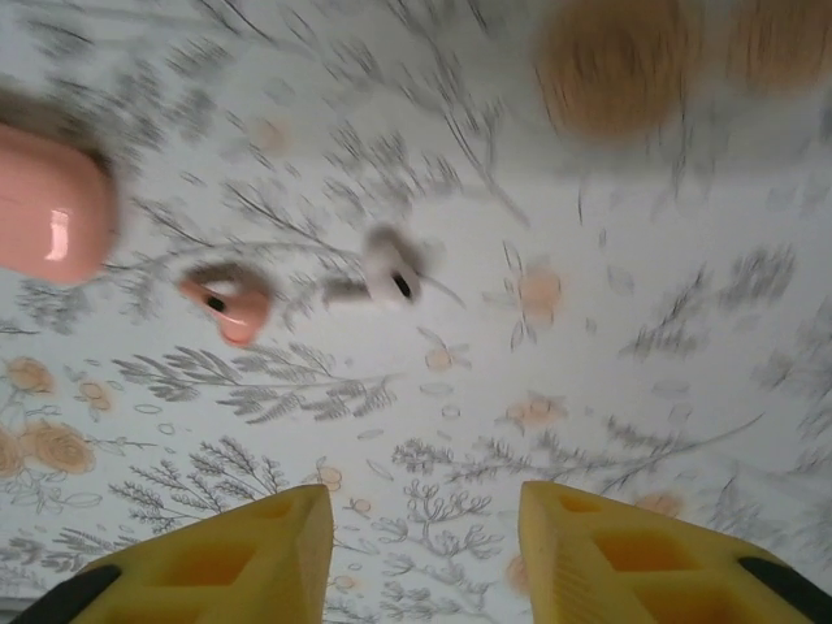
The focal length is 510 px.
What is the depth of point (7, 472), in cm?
23.1
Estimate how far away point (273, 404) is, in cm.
19.3
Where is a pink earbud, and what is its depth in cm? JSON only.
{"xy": [241, 315], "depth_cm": 16.1}
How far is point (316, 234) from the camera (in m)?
0.159
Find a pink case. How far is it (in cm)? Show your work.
Location: (56, 194)
Opposite edges: (57, 143), (57, 282)
Size in pixels = 282 - 143 = 139 px
Real size: about 4.2 cm
Distance from the camera = focal length * real size / size in pixels = 510 * 4.2 / 139 = 15.4 cm
